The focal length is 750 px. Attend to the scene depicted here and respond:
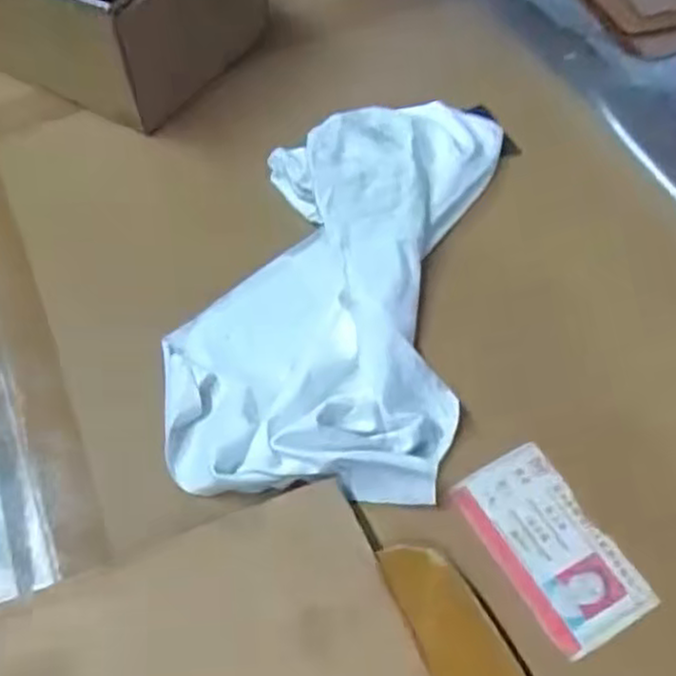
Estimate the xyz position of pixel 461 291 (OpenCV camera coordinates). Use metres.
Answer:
(0.078, -0.030, 0.472)

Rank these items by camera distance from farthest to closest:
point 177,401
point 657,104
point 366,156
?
point 657,104, point 366,156, point 177,401

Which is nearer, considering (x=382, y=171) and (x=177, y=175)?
(x=382, y=171)

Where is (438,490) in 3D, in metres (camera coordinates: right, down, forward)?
(0.050, 0.075, 0.377)

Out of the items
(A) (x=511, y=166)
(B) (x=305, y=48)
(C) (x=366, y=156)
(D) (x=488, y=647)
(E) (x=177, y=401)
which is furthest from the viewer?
(B) (x=305, y=48)

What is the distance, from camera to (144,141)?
534 millimetres

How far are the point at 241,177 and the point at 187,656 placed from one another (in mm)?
312

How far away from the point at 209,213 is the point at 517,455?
269mm

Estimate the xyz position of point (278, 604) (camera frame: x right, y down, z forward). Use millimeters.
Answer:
(-26, 117, 336)

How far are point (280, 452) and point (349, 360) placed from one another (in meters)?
0.069

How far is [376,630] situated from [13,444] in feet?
0.733

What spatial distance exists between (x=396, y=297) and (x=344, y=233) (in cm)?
5.2

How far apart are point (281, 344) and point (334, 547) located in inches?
4.89

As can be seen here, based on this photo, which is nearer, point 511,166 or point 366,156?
point 366,156

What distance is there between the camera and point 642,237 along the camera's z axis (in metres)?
0.472

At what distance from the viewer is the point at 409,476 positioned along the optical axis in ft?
1.198

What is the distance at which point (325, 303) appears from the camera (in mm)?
435

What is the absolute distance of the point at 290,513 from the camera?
35.6 centimetres

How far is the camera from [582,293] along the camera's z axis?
1.512 ft

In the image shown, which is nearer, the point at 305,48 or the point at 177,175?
the point at 177,175

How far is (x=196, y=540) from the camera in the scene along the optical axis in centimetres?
35.2

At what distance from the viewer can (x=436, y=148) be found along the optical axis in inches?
19.11

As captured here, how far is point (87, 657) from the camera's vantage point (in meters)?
0.326
